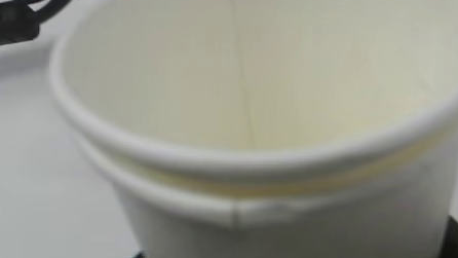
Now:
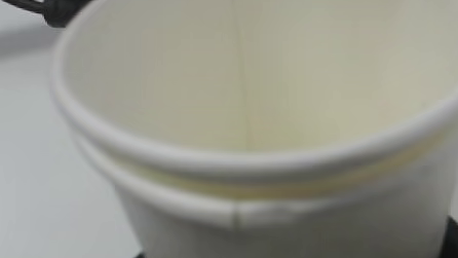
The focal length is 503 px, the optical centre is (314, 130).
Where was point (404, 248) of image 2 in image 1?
on the gripper
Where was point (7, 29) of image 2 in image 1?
out of view
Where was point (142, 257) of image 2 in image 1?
on the gripper
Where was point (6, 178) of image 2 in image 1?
out of view
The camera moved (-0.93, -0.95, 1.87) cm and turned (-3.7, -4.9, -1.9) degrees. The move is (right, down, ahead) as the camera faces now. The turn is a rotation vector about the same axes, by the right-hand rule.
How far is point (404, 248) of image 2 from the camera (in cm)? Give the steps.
Same point in image 1: it moves with the camera, so can't triangulate
Estimated depth: about 7.4 cm
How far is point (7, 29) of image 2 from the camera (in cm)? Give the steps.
Same point in image 1: out of view, so can't triangulate
Estimated depth: about 43.0 cm
